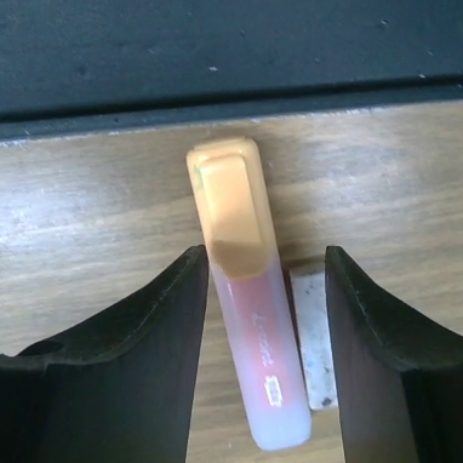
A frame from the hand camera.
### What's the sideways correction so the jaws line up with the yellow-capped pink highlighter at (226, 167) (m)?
Left 0.012 m

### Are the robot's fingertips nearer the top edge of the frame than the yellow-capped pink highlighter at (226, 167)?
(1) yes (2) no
(2) no

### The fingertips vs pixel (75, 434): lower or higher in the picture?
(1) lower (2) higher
(2) higher

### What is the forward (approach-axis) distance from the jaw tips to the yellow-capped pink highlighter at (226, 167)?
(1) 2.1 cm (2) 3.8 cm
(1) 2.1 cm

